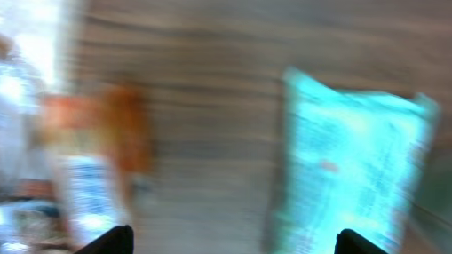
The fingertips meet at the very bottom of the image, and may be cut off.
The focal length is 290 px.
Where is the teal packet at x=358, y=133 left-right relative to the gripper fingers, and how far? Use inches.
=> right 2.9 in
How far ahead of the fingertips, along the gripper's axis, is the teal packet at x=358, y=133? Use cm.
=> 8.9 cm
